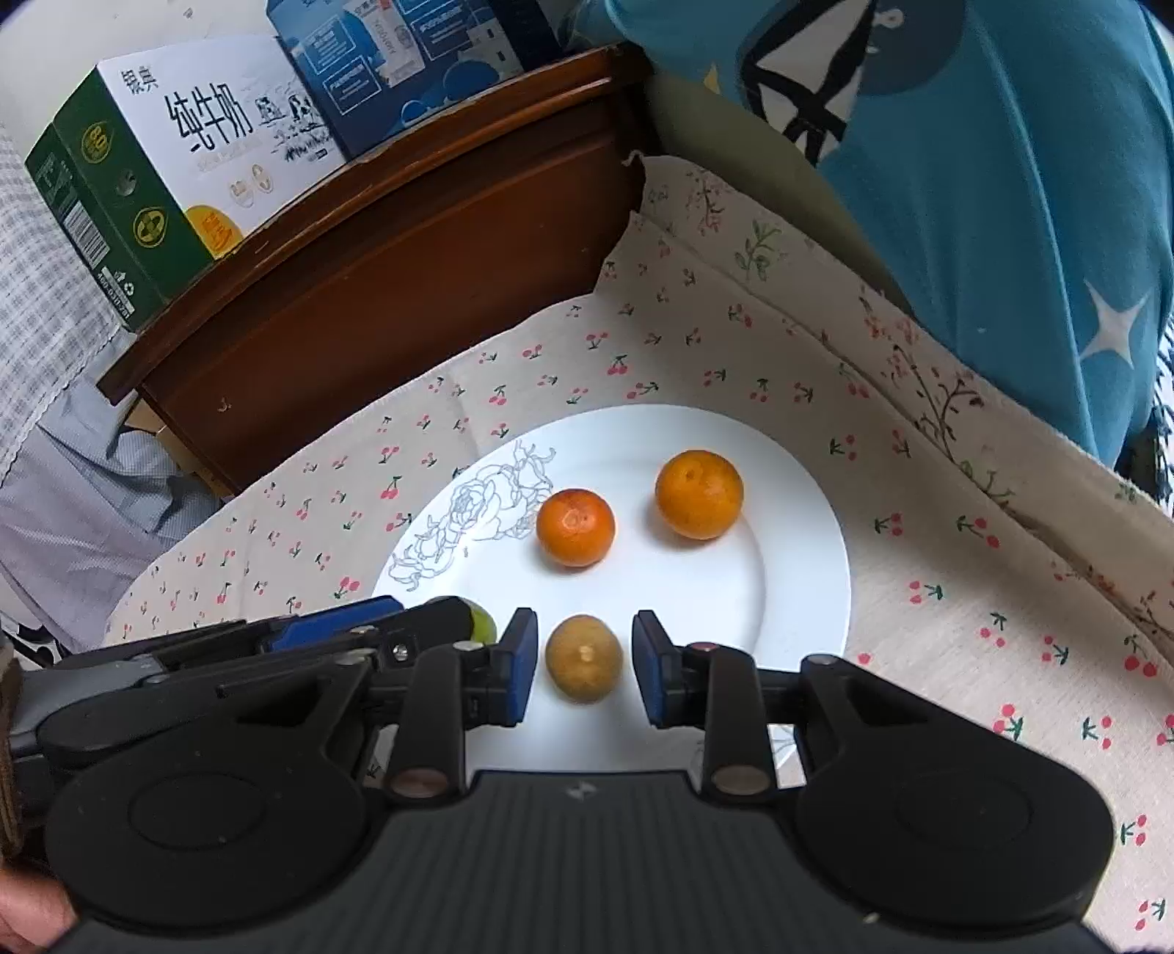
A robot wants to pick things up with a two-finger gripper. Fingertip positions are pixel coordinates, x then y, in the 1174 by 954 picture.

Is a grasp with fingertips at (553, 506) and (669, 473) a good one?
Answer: No

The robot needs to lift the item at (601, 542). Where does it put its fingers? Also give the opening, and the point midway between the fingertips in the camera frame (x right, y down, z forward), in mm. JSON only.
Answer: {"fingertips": [[553, 595], [614, 493]], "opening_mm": 53, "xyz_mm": [2, 20, 224]}

